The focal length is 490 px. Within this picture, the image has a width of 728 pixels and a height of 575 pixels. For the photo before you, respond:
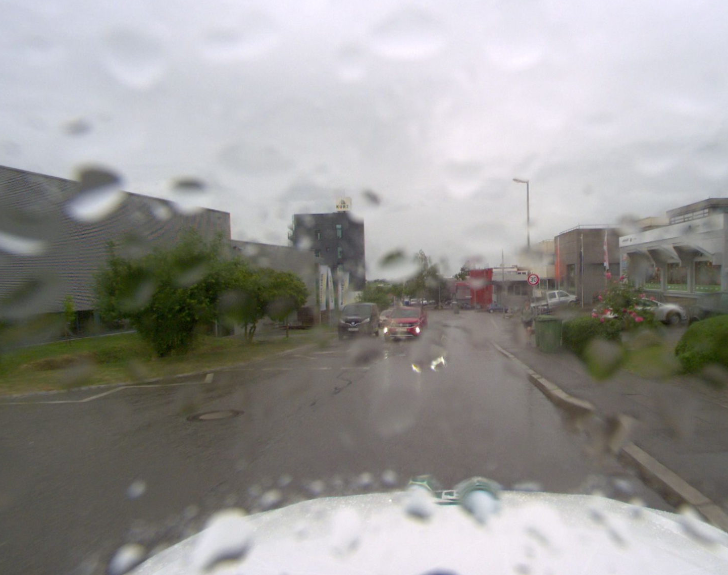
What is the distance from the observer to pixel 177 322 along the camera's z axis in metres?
15.1

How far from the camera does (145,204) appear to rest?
33.3 m

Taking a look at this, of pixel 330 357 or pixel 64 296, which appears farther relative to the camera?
pixel 64 296

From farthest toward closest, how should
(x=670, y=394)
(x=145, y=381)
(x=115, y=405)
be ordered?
(x=145, y=381), (x=115, y=405), (x=670, y=394)

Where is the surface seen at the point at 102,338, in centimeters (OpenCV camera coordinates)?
(-1296, 266, 2779)

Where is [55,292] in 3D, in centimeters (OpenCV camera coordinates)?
(-1498, 31, 2761)

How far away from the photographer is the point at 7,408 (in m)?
8.92

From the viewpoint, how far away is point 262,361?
14775 mm

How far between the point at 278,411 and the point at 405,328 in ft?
50.6

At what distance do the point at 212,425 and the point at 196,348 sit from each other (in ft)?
30.6

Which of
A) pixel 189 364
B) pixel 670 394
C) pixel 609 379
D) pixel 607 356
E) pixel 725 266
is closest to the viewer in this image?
pixel 670 394

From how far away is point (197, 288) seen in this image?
578 inches

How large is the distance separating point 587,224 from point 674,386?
44.8m

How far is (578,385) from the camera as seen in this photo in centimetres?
763

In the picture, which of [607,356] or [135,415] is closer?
[135,415]

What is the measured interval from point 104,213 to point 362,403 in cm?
2748

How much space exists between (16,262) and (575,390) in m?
26.8

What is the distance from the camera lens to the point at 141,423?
23.8 feet

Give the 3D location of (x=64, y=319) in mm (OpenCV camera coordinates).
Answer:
(-12596, 1430, 23852)

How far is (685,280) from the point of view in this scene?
2907 cm

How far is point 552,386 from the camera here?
311 inches

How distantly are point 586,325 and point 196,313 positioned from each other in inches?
424

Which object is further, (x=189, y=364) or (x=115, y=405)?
(x=189, y=364)
